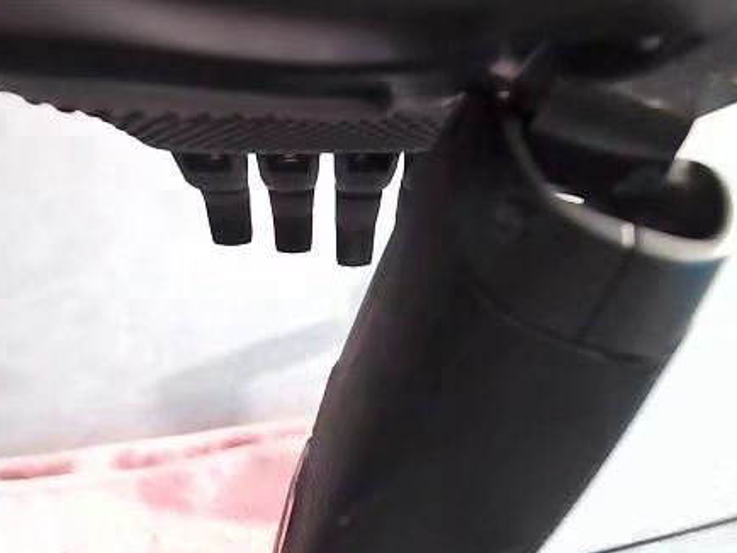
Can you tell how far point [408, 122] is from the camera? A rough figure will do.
7 cm
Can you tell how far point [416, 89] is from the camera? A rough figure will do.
5 cm
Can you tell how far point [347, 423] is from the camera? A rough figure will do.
7 cm
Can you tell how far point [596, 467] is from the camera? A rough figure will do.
6 cm
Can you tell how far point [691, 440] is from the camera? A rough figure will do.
48 cm
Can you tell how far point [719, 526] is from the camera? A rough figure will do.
48 cm
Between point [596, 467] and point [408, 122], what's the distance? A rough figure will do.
5 cm
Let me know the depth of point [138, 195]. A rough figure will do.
39 cm
